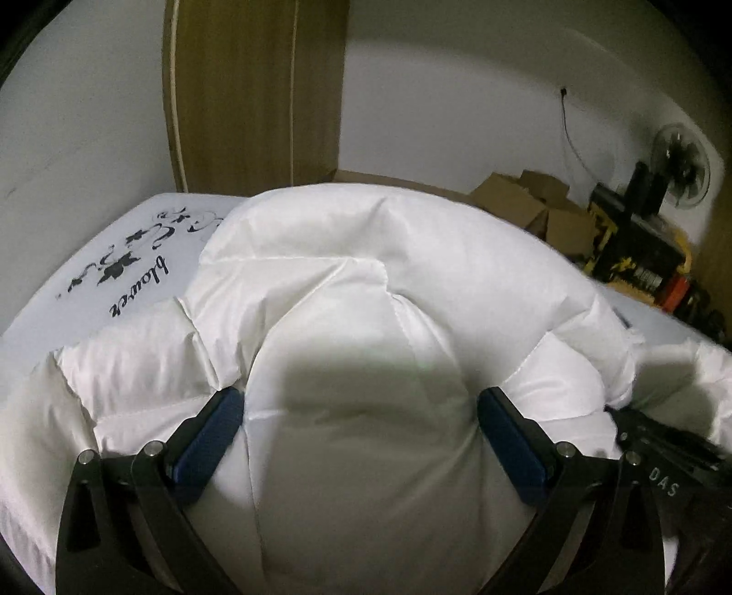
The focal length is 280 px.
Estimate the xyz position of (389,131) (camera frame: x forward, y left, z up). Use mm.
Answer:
(1254, -147, 918)

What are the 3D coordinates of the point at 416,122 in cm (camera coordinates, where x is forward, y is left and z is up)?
(118.3, -28.2, 94.0)

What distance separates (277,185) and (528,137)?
47.53 inches

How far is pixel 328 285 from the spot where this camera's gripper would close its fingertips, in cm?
5.2

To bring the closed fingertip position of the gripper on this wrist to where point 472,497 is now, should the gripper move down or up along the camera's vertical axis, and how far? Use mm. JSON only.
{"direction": "down", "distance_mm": 44}

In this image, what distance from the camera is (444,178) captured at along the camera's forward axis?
133.2cm

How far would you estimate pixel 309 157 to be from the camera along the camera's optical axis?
1.09 meters

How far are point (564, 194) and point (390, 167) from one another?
902 millimetres

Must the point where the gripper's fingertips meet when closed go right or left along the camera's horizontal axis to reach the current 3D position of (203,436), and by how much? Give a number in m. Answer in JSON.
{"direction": "left", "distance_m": 0.050}

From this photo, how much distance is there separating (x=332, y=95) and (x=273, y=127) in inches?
21.34

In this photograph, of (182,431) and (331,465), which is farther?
(331,465)

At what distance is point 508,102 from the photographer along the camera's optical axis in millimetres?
955

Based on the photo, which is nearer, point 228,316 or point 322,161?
point 228,316

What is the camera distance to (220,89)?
1.597ft

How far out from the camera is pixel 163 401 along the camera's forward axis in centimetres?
12.0

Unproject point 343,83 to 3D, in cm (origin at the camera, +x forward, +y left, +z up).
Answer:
(112.5, 8.9, 117.1)

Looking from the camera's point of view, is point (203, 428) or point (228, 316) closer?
point (203, 428)

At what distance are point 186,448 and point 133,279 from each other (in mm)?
283

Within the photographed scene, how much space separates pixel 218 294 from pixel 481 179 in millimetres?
1488

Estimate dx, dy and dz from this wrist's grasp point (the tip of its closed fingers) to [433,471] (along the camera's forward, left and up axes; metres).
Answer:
(-0.026, -0.031, -0.035)

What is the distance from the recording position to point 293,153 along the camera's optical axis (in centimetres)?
94.8

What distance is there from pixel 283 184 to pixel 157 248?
30.44 inches

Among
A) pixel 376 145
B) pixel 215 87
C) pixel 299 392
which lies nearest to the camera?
pixel 299 392

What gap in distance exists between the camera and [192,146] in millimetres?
495

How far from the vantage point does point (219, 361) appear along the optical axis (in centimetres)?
12.7

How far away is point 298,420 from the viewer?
0.12m

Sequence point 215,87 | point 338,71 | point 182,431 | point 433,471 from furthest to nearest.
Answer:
point 338,71 → point 215,87 → point 433,471 → point 182,431
